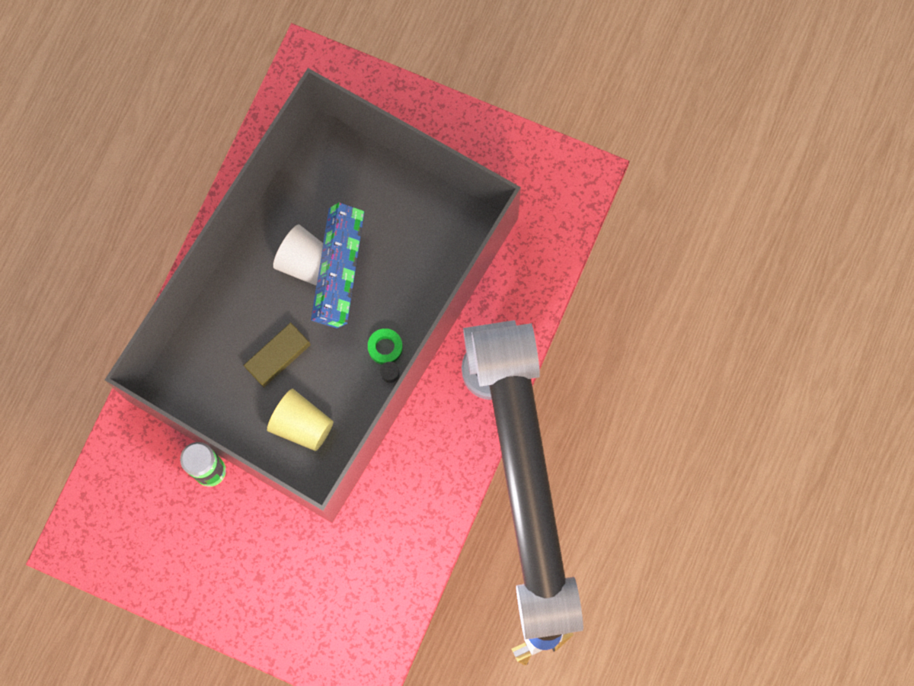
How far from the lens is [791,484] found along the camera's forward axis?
3.310m

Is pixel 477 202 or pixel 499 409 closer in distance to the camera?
pixel 499 409

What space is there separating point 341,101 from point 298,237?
236 millimetres

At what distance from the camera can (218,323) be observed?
2.752 meters

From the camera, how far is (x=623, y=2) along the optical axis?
11.624 feet

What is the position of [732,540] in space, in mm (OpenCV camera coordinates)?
(549, 394, 3286)

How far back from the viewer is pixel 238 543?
8.770 ft

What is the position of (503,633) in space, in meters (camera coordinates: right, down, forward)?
(0.091, 0.573, 3.249)

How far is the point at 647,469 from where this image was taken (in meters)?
3.319

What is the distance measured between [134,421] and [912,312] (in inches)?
63.95

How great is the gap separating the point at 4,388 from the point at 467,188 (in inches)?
46.02

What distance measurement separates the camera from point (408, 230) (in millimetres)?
2784

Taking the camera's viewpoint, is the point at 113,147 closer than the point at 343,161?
No

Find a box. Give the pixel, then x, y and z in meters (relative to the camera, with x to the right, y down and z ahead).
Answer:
[337,265], at (-0.192, -0.125, 2.659)

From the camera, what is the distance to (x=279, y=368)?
270.9 centimetres

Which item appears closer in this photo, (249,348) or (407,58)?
(249,348)

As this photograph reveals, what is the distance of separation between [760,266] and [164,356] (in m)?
1.312

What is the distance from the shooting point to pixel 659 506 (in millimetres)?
3302
